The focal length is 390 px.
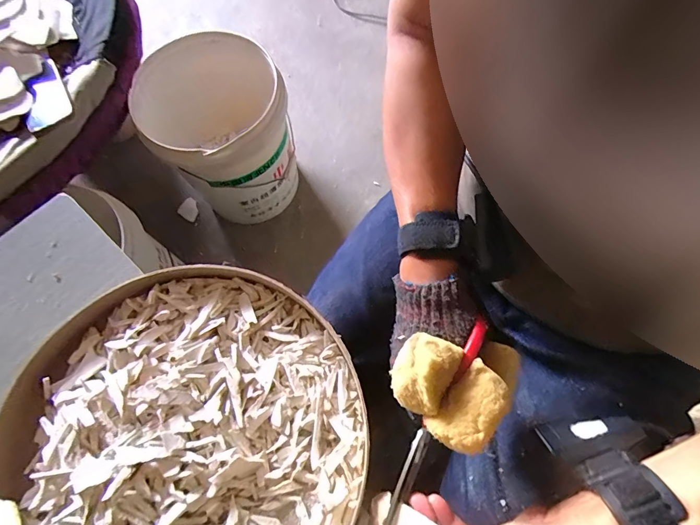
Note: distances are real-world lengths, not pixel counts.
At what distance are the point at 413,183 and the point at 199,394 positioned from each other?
0.844 ft

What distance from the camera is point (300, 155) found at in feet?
3.34

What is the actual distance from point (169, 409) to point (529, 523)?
0.941 ft

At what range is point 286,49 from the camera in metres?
1.12

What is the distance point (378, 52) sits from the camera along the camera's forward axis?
1073 mm

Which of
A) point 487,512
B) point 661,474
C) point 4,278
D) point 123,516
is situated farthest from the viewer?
point 4,278

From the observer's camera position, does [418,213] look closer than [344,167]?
Yes

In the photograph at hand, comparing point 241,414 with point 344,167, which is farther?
point 344,167

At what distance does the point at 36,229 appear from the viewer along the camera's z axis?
1.403 feet

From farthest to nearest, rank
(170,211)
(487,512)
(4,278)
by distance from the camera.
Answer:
1. (170,211)
2. (4,278)
3. (487,512)

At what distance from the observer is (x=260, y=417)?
13.31 inches

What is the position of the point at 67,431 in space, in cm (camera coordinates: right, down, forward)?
(-23.1, 13.8, 31.6)

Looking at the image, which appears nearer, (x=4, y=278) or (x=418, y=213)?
(x=418, y=213)

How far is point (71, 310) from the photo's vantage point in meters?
0.40

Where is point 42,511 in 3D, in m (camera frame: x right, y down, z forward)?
(-0.253, 0.205, 0.318)

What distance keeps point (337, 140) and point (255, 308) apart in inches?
30.08

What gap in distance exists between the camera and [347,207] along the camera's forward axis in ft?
3.30

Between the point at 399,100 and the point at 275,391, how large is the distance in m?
0.27

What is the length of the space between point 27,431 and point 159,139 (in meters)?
0.68

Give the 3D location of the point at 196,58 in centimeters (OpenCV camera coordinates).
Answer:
(-30.3, -40.2, 76.1)

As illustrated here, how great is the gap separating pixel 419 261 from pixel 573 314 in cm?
19.2

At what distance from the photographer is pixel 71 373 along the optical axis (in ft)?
1.15

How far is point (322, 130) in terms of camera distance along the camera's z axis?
3.431 ft
